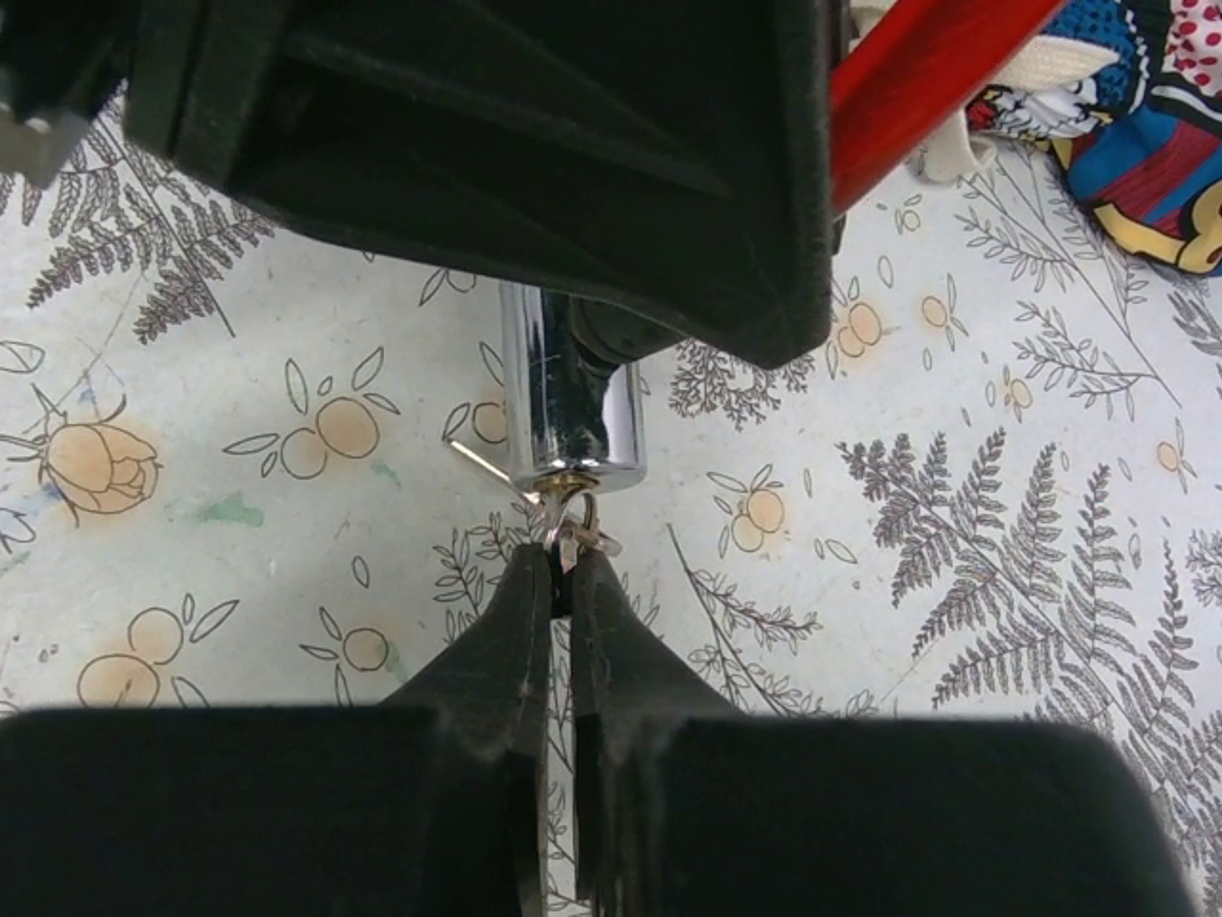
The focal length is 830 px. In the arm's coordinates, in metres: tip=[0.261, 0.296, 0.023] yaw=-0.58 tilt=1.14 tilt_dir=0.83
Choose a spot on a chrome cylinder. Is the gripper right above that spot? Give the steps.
Chrome cylinder: pixel (575, 428)
Spot straight below the gripper: (532, 580)
Gap right in the image: about -0.005 m (measured in the arm's xy plane; from this camera angle, the point appears right of the landing spot)
Gap up in the image: about 0.021 m
Image right, in the arm's axes = (cos(yaw), sin(yaw)) = (cos(-0.58), sin(-0.58)) = (0.836, -0.548)
Image up, in the arm's axes = (-sin(yaw), cos(yaw)) = (0.548, 0.836)
Move = gap right * image right + gap up * image up = -0.005 * (0.836, -0.548) + 0.021 * (0.548, 0.836) = (0.007, 0.020) m
Target = tip + move = (0.261, 0.296) + (0.007, 0.020) = (0.268, 0.316) m
Length of the move = sqrt(0.007^2 + 0.020^2) = 0.021 m
Lined up (within 0.02 m)? 0.021 >= 0.02, so no
